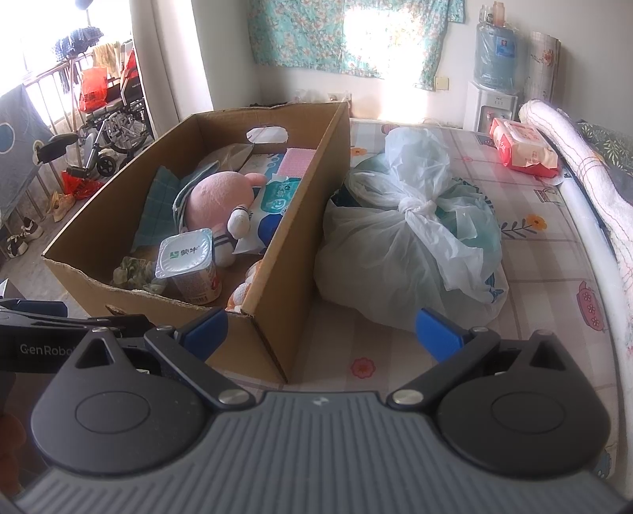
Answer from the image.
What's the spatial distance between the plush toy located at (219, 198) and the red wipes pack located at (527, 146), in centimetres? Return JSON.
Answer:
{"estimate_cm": 56.1}
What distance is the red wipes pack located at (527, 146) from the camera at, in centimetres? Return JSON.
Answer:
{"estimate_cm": 46.3}
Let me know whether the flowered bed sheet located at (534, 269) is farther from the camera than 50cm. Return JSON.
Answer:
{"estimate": false}
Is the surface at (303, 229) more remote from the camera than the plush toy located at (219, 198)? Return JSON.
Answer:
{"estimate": false}
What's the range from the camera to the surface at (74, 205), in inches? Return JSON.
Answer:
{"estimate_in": 60.3}
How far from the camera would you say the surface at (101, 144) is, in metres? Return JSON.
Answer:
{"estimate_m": 1.505}
